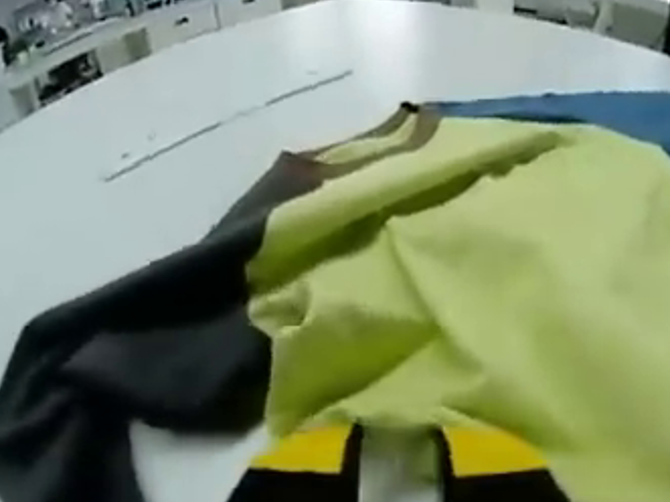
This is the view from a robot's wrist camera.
Tell me the distance from the viewpoint to pixel [411, 420]. No need to be exact. Write numbers in words.
Answer:
one hundred thirty-four millimetres
Nearer to camera: pixel [614, 92], or pixel [108, 476]?
Answer:
pixel [108, 476]
How far is the crumpled garment at [537, 282] from me, looking through this camera? No need to be exact. Write numbers in words.
Answer:
one hundred fifty-five millimetres
how far away is pixel [401, 373] from the camera in this shot
No need to be exact. Write numbers in words.
Answer:
one hundred fifty-two millimetres
Could you estimate how far pixel [664, 1] is from the camera? No need to be exact. Write numbers in words.
Answer:
one thousand two hundred twenty-five millimetres
Which one is farther, camera-wise: pixel [596, 185] or pixel [454, 106]?
Answer:
pixel [454, 106]
